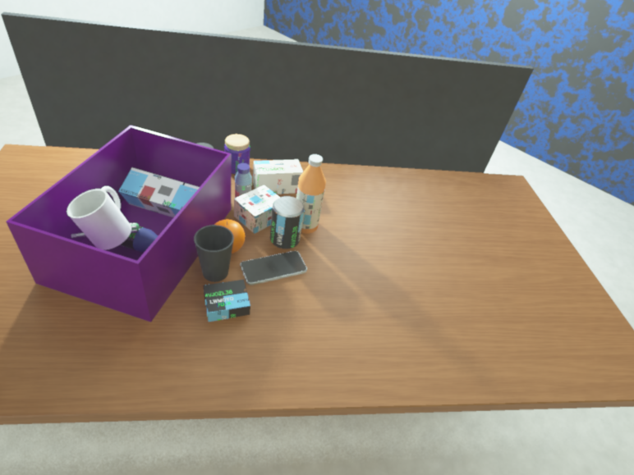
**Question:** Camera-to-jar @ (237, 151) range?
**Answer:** 119 cm

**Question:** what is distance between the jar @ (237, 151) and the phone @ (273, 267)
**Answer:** 38 cm

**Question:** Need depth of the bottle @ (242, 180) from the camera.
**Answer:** 110 cm

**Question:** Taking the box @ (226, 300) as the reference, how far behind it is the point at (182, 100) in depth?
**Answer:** 52 cm

